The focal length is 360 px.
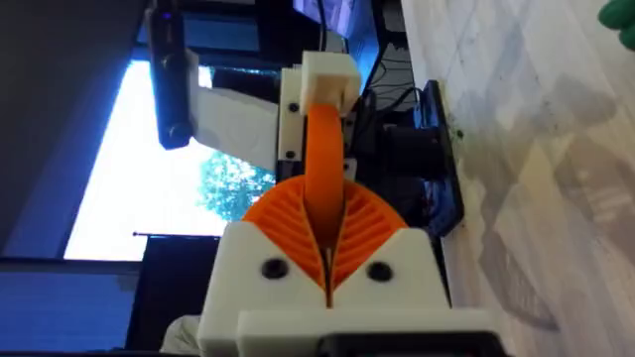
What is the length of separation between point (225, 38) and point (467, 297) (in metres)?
3.576

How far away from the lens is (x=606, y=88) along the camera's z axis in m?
0.216

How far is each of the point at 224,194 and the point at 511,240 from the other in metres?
2.640

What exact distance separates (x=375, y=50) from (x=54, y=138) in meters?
2.764

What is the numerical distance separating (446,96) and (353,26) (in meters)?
0.670

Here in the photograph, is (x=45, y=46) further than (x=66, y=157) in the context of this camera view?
Yes

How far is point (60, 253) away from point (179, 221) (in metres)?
0.736

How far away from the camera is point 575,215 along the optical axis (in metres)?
0.233

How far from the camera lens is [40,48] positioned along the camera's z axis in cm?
296.5

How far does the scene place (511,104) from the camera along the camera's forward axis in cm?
31.3

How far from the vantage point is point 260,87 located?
1.117 feet

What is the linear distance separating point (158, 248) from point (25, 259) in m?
1.023

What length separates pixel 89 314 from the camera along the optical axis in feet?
7.179

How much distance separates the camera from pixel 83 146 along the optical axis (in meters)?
2.694

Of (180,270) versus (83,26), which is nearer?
(180,270)

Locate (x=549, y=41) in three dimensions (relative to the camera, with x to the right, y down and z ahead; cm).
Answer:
(16.9, -9.9, 27.0)

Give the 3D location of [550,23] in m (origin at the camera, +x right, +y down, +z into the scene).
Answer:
(0.170, -0.112, 0.270)

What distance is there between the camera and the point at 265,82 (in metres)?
0.344

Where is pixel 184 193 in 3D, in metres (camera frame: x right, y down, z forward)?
(-1.038, 0.158, 2.729)

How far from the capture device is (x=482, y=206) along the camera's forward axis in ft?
1.151

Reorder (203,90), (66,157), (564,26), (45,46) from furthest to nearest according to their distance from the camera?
(45,46) → (66,157) → (203,90) → (564,26)

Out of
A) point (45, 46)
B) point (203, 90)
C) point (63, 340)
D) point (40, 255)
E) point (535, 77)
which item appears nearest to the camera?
point (535, 77)

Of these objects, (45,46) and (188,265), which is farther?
(45,46)
